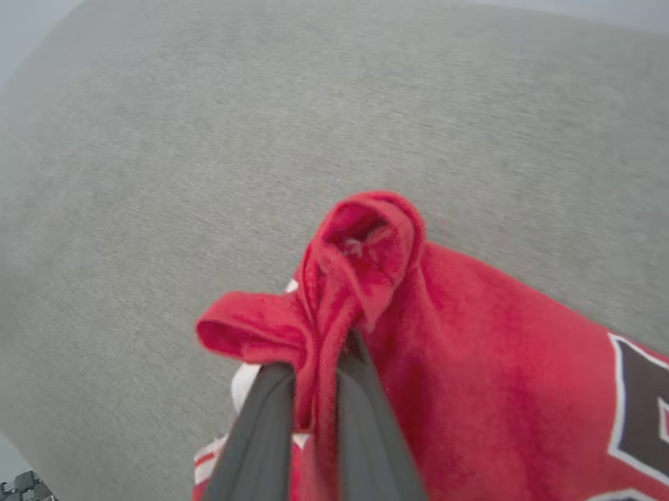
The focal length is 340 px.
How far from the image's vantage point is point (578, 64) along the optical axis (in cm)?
23.6

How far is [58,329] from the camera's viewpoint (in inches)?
9.45

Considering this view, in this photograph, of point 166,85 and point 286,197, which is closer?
point 286,197

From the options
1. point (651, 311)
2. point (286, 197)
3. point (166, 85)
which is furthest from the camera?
point (166, 85)

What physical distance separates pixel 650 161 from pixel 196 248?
0.277m

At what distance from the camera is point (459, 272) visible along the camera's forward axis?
6.83 inches

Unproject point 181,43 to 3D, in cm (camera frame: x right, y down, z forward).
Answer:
(-15.4, -20.9, 33.1)

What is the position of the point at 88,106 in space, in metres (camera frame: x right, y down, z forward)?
(-0.247, -0.145, 0.322)

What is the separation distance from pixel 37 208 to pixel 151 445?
0.235 meters

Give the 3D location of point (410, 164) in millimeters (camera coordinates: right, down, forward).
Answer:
(48, -54, 221)

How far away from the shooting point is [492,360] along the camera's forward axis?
0.508 ft

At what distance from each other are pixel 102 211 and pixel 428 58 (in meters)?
0.279

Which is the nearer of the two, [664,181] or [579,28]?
[664,181]

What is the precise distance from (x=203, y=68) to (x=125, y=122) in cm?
8.7

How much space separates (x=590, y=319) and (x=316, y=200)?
0.518 feet

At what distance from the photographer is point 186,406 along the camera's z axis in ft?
0.653

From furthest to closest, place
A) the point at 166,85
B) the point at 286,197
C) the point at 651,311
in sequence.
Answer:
the point at 166,85 → the point at 286,197 → the point at 651,311

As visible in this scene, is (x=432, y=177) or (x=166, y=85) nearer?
(x=432, y=177)

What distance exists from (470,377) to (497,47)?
0.772 feet

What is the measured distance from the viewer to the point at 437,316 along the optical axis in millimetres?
157

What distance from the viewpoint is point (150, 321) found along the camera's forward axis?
22.0 cm

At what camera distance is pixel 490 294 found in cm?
16.9

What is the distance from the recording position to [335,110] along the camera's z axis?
251 mm
